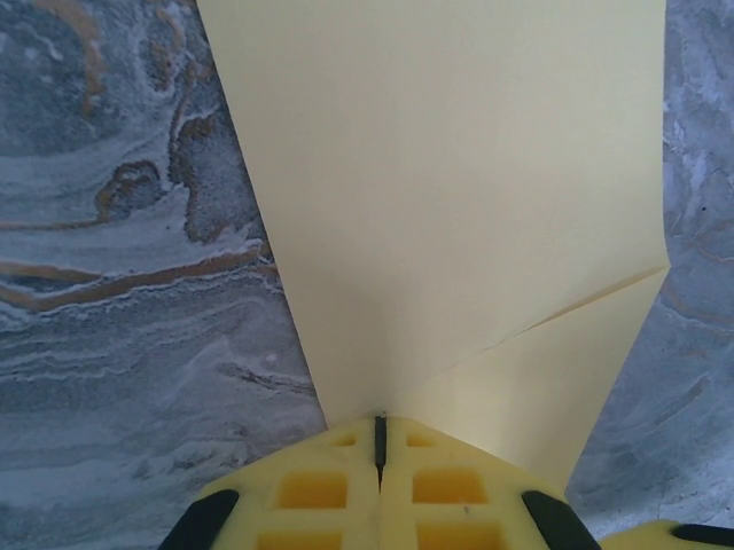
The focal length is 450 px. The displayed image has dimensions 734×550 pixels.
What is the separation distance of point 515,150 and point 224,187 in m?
0.056

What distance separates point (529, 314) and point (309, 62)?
0.070m

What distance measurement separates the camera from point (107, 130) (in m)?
0.061

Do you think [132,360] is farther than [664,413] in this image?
No

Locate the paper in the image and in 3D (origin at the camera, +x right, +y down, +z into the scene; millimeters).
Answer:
(459, 206), at (17, -13, 88)

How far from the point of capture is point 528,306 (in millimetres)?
102

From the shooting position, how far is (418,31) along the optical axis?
0.075 m

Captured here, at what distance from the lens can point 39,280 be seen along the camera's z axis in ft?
0.205

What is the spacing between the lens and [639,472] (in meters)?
0.140

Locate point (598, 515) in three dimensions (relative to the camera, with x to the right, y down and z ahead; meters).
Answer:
(0.069, 0.074, 0.137)

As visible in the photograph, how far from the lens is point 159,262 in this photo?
0.068 meters

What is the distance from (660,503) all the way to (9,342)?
0.607ft

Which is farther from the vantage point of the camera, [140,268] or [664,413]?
[664,413]

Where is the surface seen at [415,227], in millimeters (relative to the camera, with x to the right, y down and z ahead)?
(8, -9, 85)

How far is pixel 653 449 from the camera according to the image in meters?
0.139

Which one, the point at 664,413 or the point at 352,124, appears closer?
the point at 352,124

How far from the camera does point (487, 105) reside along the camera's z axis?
0.277 feet

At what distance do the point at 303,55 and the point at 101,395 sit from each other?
0.062 metres
